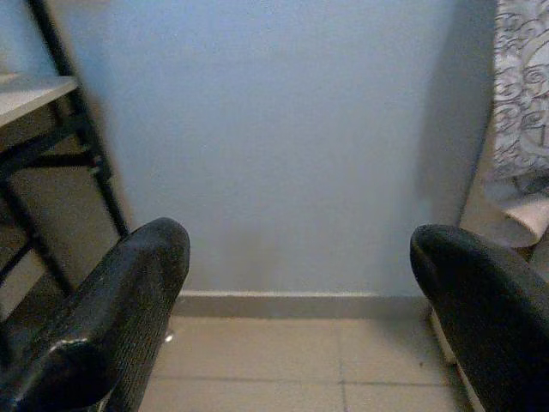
- Is it the surface at <530, 61> or the surface at <229, 342> that's farther from the camera? Answer in JSON.
- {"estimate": "surface at <229, 342>"}
- Which is closer: the surface at <286, 389>, the surface at <378, 52>? Answer in JSON.
- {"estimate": "surface at <378, 52>"}
- What's the spatial distance between the surface at <286, 389> and the surface at <378, 52>, in meters? Answer in JSON.
- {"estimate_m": 0.741}
- If I'm looking through this camera, how far away is the surface at <497, 224>, in meters? Answer in JSON.
- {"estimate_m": 0.527}
- What depth would a depth sensor at the camera report for the surface at <247, 297>, in meters? Answer in JSON.
- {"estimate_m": 0.925}
- What is the depth value of the surface at <357, 336>, in meters? Answer in JSON.
- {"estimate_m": 0.904}
- Report the point-to-point distance between the surface at <497, 224> and the surface at <530, 61>. Use meters. Answer in JSON.
- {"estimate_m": 0.236}
